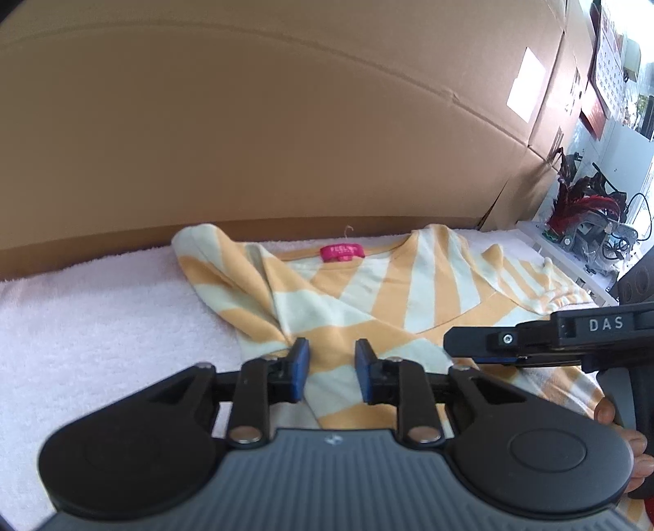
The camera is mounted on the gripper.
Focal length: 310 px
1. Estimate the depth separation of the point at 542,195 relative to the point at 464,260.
0.261 m.
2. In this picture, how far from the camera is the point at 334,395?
0.133 m.
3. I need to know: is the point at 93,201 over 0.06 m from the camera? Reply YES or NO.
YES.
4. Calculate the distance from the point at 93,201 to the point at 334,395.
0.179 m.
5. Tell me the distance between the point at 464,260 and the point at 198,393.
0.279 m.
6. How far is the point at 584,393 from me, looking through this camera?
0.184 m.
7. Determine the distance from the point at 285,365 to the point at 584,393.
0.257 m.
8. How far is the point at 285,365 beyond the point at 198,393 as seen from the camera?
0.027 m.
